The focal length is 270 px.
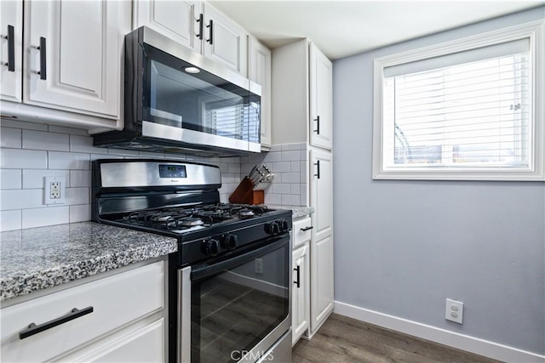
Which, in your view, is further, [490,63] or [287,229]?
[490,63]

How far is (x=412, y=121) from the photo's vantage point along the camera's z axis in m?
2.10

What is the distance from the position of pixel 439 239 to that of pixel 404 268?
335 mm

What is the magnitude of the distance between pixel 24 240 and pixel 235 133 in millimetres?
1034

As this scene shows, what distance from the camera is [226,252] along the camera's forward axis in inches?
43.3

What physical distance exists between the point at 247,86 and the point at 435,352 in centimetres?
214

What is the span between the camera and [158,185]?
146 centimetres

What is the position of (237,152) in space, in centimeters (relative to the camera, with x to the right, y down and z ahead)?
(-22, -18, 172)

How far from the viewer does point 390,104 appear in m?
2.17

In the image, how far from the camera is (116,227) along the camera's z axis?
1126 millimetres

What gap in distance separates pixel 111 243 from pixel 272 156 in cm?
139

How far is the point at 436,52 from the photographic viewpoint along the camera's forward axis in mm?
1951

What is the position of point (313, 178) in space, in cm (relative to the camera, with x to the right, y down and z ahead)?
(30, -2, 198)

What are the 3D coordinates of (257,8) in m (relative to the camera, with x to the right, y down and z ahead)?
(-0.09, -1.03, 1.61)

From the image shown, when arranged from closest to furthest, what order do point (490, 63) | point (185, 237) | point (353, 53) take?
point (185, 237) < point (490, 63) < point (353, 53)

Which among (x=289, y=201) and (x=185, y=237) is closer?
(x=185, y=237)

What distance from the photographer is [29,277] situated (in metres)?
0.59

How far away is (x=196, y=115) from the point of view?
1358mm

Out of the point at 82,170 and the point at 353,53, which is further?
the point at 353,53

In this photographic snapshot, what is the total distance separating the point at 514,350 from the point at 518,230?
2.47 ft

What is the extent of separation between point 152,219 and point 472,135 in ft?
6.82

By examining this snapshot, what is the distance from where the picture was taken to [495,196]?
1.76 m

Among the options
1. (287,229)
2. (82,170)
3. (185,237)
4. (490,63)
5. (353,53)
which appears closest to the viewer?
(185,237)
